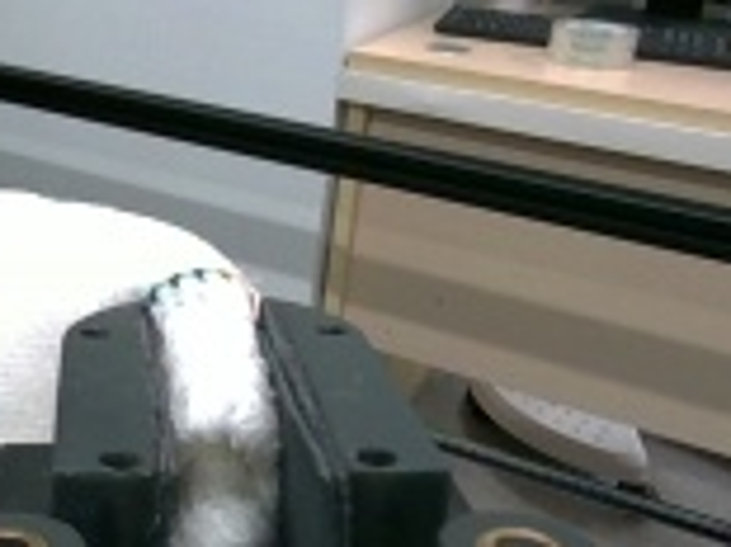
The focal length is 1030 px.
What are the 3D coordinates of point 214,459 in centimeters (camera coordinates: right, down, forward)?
(-1.3, 1.6, 8.7)

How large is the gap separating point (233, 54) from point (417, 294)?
41.7 cm

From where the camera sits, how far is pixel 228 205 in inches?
58.36

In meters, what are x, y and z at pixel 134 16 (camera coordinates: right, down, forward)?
(-0.328, -0.367, 1.440)

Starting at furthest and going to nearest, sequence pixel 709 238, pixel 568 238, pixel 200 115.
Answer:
pixel 568 238 → pixel 200 115 → pixel 709 238

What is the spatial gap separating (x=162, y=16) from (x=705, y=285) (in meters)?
0.771

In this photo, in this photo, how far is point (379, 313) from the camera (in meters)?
1.509

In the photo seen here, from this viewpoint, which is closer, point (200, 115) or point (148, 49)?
point (200, 115)

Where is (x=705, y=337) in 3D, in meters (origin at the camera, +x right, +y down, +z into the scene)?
(0.390, 0.078, 1.349)

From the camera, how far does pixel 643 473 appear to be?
69.50 inches

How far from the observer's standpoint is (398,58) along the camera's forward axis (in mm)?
1361

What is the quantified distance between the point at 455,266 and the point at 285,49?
0.367 m

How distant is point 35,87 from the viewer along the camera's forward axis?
119.0 centimetres

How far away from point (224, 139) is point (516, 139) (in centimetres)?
38.6

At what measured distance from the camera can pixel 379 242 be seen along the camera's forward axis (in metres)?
1.474

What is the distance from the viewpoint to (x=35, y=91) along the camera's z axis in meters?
1.191

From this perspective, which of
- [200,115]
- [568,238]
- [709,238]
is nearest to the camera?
[709,238]

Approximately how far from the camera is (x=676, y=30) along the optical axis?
5.062ft

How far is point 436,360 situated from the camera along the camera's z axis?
1494 mm

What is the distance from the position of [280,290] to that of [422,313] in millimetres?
200

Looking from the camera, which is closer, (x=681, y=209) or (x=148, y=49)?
(x=681, y=209)

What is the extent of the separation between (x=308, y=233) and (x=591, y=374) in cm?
40.8
